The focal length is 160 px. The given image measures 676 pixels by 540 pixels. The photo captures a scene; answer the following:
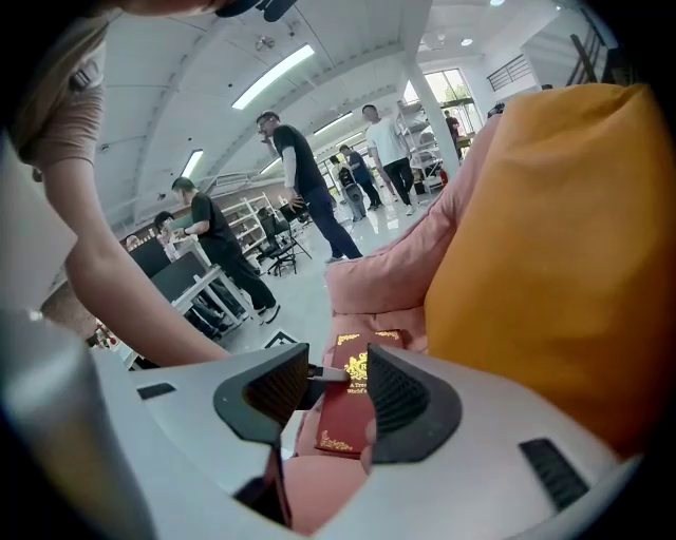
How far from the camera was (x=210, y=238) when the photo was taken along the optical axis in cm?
120.7

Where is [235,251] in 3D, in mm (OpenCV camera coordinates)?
(-990, -149, 1372)

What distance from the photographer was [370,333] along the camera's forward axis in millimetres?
395

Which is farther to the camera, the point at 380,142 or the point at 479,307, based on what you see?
the point at 380,142

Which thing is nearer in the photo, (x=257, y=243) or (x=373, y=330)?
(x=373, y=330)

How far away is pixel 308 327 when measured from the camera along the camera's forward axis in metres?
1.28

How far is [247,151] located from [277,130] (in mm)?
3445

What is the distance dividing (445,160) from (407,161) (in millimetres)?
938

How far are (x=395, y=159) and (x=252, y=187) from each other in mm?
4872

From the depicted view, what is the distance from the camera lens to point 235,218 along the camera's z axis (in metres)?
4.27

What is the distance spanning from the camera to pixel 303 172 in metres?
1.27

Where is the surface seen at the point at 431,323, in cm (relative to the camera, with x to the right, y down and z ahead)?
(19.3, 11.7, 29.2)

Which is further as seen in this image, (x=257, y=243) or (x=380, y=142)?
(x=257, y=243)

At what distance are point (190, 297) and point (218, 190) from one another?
441.3 centimetres

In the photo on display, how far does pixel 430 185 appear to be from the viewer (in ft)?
9.44

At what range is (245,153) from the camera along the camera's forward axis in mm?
3354

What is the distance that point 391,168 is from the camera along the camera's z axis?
231.1 centimetres

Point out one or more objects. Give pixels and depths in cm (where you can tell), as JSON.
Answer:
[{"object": "book", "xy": [354, 406], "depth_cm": 25.2}, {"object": "orange pillow", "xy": [560, 265]}]
